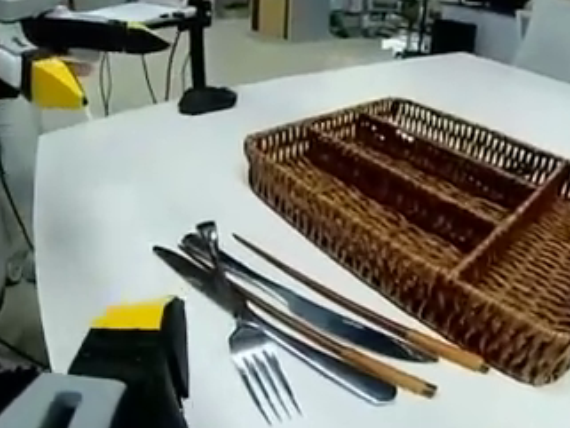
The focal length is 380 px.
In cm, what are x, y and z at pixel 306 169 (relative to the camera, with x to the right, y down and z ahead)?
(2.4, -5.1, 42.7)

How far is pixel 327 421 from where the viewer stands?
0.192 m

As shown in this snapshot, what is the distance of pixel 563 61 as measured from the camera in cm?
82.1

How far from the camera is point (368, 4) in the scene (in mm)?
4384

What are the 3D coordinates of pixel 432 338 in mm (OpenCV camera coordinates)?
(94, 88, 232)

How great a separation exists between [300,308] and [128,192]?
249 mm

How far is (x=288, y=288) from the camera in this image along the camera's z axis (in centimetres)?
28.7

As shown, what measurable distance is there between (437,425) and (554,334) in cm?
8.4

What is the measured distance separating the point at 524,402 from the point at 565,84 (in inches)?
41.83

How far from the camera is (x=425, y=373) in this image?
0.212m

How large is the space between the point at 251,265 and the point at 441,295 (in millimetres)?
153

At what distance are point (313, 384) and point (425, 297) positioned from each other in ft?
0.316

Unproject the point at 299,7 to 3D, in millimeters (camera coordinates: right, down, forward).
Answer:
(79, -2512, 4165)

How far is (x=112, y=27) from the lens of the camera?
0.957 feet

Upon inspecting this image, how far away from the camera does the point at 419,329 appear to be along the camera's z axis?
9.75 inches

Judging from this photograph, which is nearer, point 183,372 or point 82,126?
point 183,372

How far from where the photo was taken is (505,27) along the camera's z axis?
3.121 meters

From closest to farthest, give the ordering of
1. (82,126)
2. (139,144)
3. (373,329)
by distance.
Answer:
1. (373,329)
2. (139,144)
3. (82,126)

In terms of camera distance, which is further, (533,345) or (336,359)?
(336,359)

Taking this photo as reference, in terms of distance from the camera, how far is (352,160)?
382 millimetres

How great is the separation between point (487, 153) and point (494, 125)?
0.702 feet

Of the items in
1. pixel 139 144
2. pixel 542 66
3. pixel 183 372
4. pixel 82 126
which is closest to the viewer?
pixel 183 372
